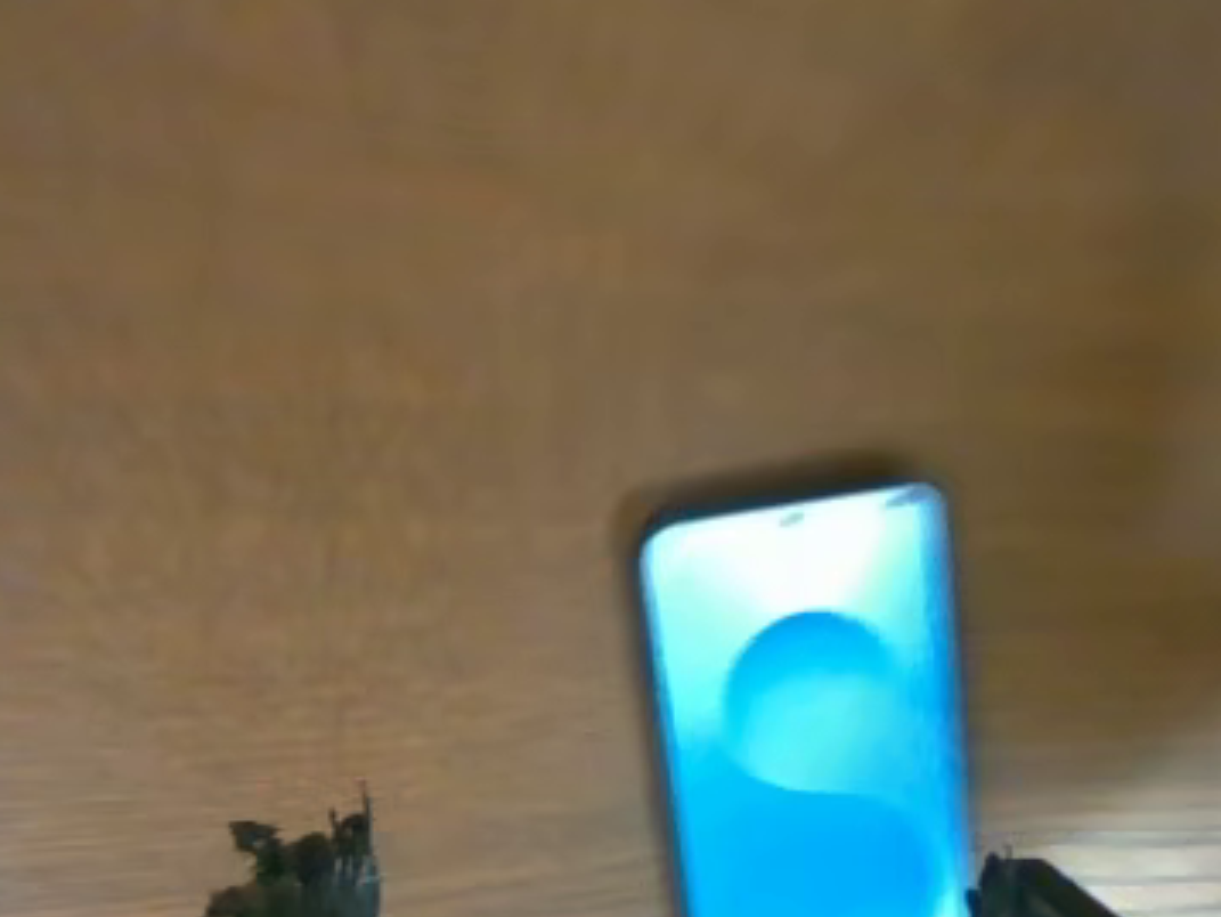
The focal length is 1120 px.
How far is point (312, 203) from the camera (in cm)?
23.6
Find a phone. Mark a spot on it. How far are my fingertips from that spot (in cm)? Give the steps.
Where the fingertips would meet: at (684, 911), depth ≈ 9.5 cm
Phone: at (798, 586), depth ≈ 26.3 cm
Forward = object depth − fingertip depth = 26.3 − 9.5 = 16.8 cm
Right of the fingertips ≈ 2.5 cm
Down from the fingertips ≈ -1.8 cm
Straight-line distance = √(forward² + right² + down²) = √(16.8² + 2.5² + (-1.8)²) = 17.1 cm
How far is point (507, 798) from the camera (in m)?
0.26
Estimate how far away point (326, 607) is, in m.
0.25
